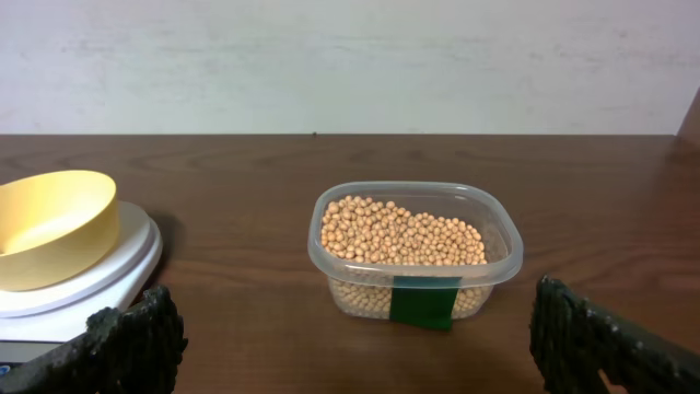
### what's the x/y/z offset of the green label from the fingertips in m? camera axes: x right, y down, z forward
(0.057, 0.048, 0.171)

